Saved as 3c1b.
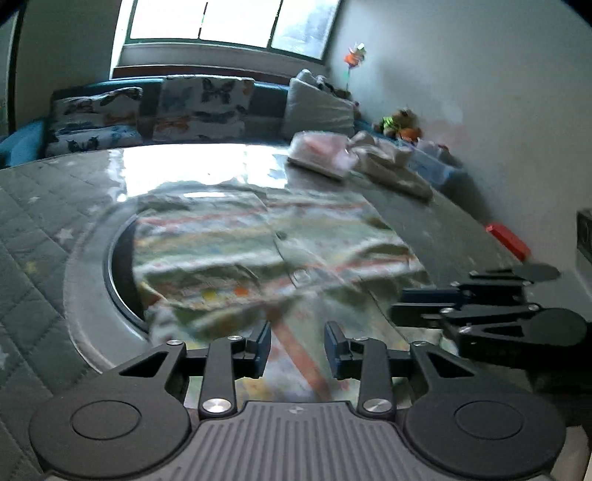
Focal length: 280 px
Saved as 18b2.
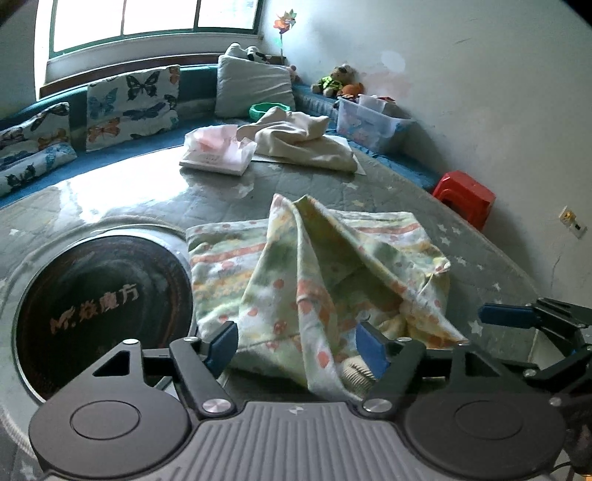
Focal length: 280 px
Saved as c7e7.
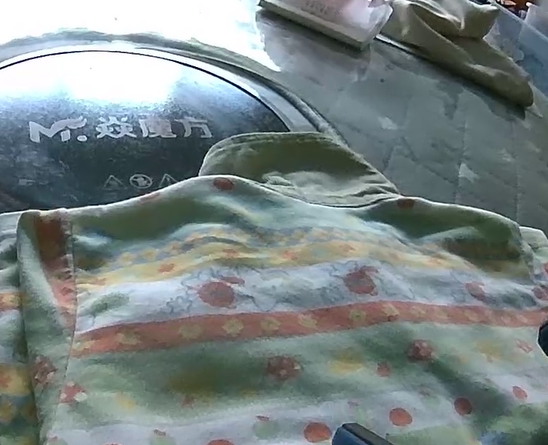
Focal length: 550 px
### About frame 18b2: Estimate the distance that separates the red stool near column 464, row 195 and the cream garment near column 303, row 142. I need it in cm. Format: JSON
{"result_cm": 100.4}

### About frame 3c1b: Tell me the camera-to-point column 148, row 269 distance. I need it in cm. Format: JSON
{"result_cm": 22.4}

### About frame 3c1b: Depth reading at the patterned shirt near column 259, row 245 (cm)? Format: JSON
{"result_cm": 29.7}

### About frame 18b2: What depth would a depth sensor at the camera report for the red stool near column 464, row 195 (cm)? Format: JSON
{"result_cm": 113.7}

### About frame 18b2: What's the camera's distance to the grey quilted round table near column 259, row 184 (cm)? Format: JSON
{"result_cm": 43.4}

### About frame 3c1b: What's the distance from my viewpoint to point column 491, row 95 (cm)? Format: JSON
{"result_cm": 119.4}

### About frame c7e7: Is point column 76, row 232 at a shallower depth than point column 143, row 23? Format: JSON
{"result": true}

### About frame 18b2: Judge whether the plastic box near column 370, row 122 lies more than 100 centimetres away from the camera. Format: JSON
{"result": true}

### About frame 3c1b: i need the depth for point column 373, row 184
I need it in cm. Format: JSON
{"result_cm": 54.8}

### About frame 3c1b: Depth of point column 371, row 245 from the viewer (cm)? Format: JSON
{"result_cm": 33.3}

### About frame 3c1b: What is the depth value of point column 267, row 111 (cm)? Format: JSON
{"result_cm": 177.6}

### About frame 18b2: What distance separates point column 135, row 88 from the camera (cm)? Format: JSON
{"result_cm": 119.7}

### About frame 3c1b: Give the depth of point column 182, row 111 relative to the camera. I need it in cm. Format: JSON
{"result_cm": 141.8}

